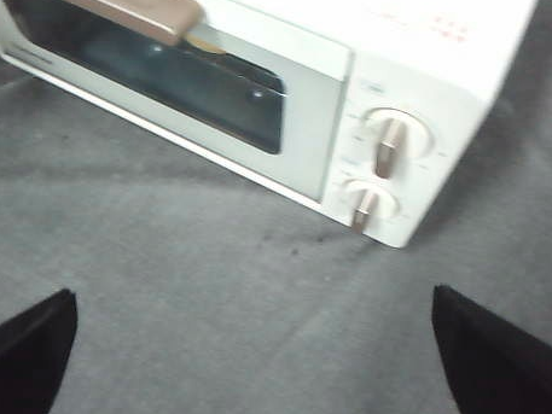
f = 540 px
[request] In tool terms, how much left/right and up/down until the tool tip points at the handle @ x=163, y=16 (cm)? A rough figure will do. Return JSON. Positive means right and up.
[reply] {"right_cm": -5, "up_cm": 5}
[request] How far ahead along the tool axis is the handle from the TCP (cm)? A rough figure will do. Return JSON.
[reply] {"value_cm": 18}
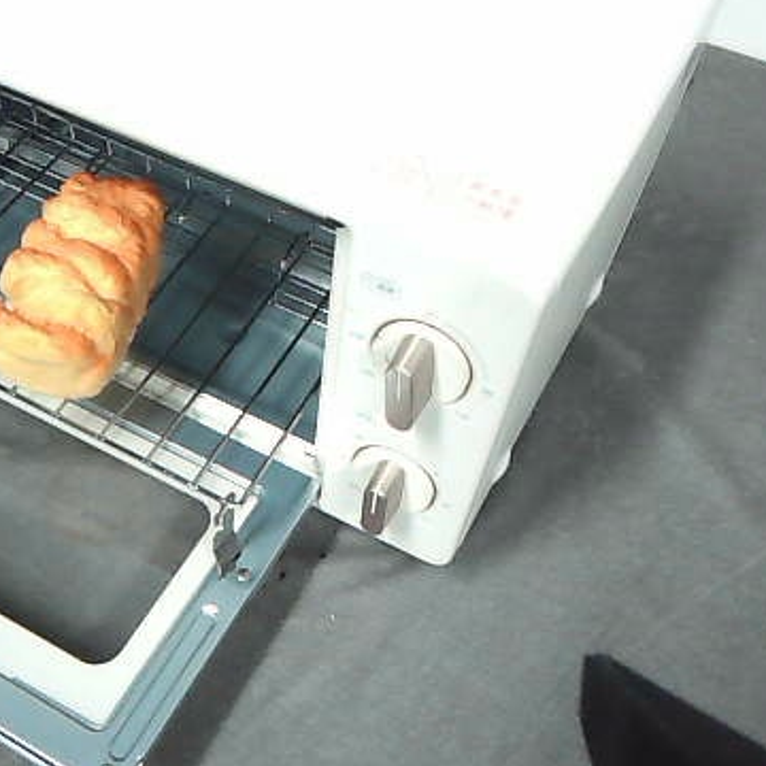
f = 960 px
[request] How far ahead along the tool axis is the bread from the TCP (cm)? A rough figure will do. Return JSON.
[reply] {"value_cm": 28}
